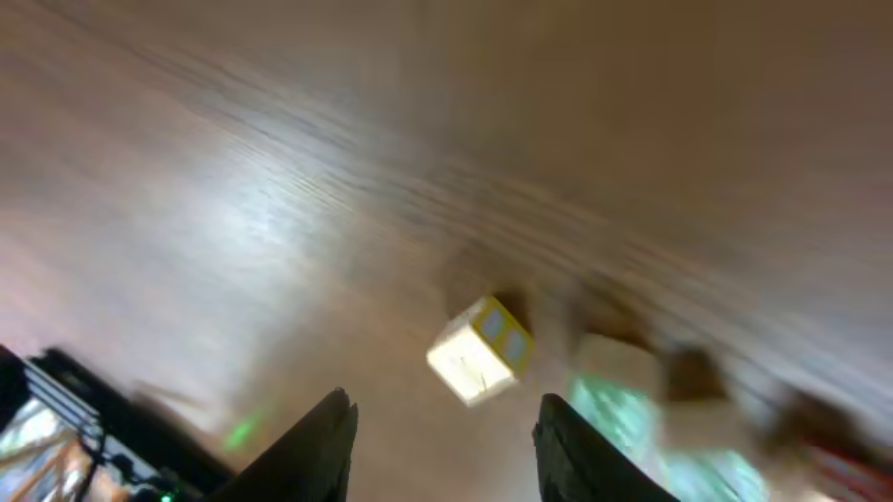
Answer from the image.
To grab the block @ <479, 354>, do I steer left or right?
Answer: Right.
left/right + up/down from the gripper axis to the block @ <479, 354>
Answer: Right: 1.5 cm and down: 4.7 cm.
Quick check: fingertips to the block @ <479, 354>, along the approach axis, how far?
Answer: 8.2 cm.
